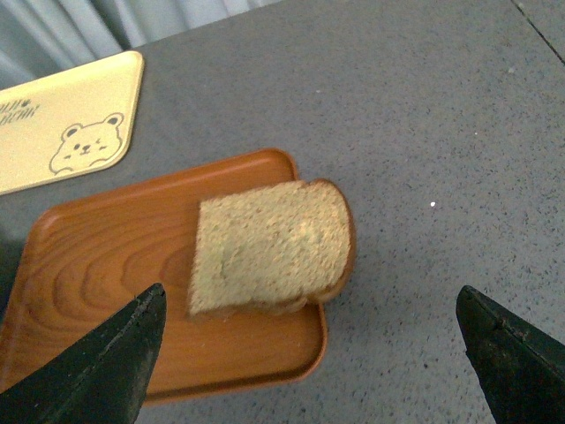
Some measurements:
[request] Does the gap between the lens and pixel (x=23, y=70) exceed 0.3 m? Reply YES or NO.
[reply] YES.
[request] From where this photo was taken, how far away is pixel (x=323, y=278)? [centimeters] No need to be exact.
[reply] 26 cm.
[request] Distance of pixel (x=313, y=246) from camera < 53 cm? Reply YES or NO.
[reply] YES.
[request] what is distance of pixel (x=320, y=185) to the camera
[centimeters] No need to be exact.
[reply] 30 cm.
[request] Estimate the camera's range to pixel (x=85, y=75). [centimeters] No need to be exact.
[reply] 55 cm.
